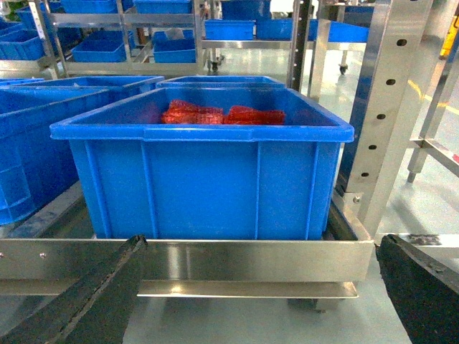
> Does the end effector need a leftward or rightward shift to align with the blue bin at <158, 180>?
left
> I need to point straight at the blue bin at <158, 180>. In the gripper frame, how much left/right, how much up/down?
left 104 millimeters, then down 109 millimeters
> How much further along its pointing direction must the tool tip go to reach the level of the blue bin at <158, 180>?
224 millimeters
